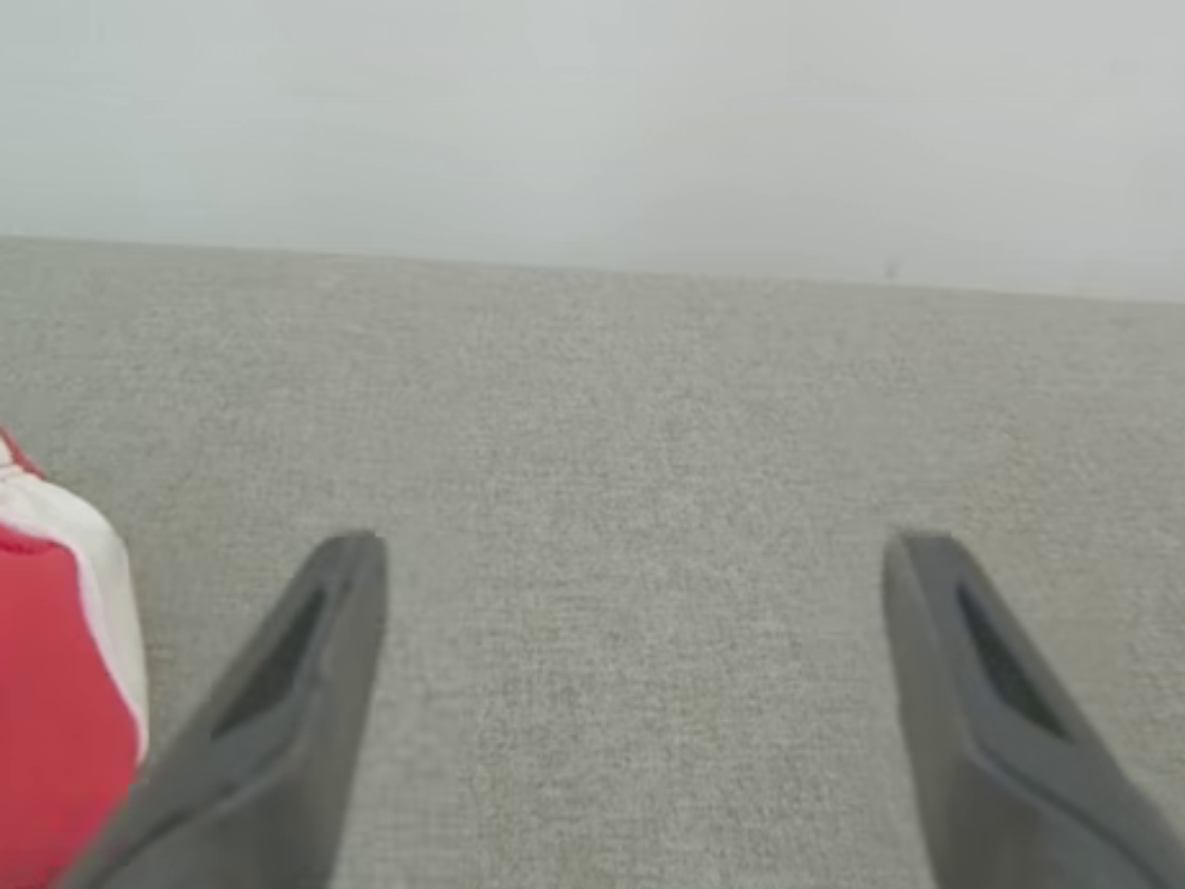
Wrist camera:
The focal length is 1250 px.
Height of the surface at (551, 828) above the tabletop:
0.0 cm
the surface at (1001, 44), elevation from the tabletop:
1.5 cm
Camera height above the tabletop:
19.1 cm
